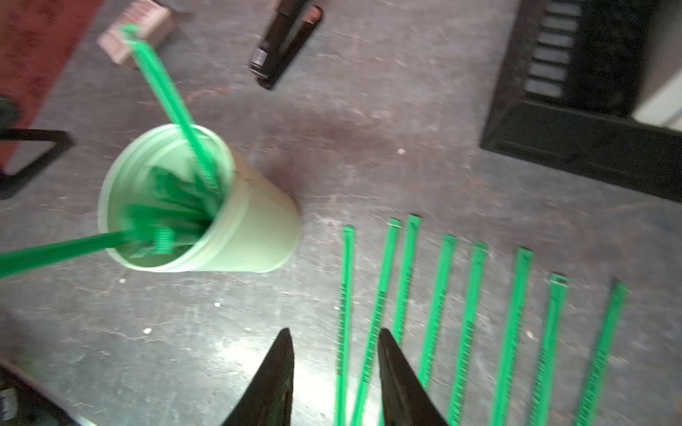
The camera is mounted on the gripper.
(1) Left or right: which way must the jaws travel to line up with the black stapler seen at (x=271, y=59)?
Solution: I'm going with left.
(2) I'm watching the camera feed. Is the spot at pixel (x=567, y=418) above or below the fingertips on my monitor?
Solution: In the 2D image, the spot at pixel (x=567, y=418) is below the fingertips.
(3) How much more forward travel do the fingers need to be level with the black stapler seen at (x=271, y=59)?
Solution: Estimated 0.34 metres.
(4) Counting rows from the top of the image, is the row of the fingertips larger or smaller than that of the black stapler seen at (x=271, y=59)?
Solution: The row number is larger for the fingertips.
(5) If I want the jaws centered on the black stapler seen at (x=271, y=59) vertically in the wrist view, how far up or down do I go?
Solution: Around 0.11 metres up, I think.
